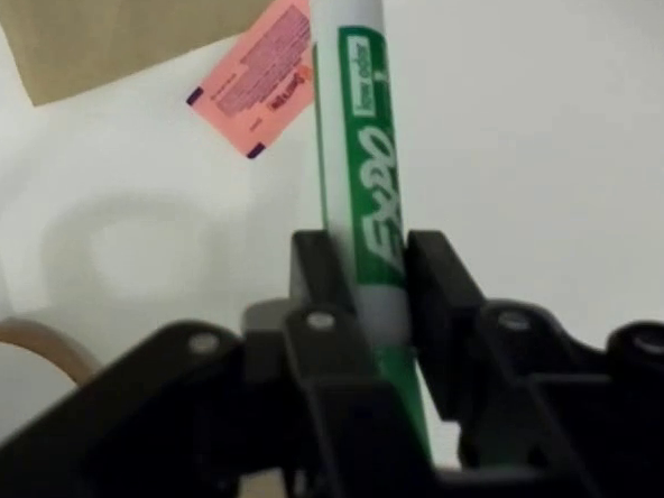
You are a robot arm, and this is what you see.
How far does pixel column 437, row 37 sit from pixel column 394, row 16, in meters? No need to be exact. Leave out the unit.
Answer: 0.02
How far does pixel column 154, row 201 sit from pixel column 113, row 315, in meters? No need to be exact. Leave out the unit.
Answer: 0.05
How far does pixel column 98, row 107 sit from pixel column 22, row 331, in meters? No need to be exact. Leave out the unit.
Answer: 0.10
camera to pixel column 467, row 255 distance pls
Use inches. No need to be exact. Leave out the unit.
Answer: 13
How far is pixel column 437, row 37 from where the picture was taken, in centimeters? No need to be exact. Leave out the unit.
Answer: 30
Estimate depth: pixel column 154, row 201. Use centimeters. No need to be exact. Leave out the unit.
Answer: 31
